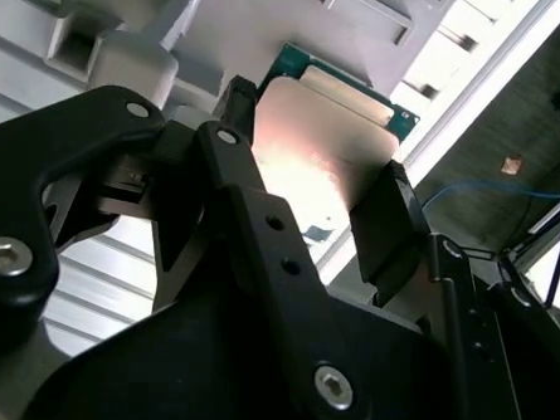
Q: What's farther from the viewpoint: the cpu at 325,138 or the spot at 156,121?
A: the cpu at 325,138
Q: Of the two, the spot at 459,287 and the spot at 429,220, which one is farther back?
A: the spot at 429,220
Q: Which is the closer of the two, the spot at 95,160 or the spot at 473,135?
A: the spot at 95,160
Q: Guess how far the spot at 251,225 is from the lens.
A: about 8.4 cm
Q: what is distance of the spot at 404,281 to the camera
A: about 12.3 cm
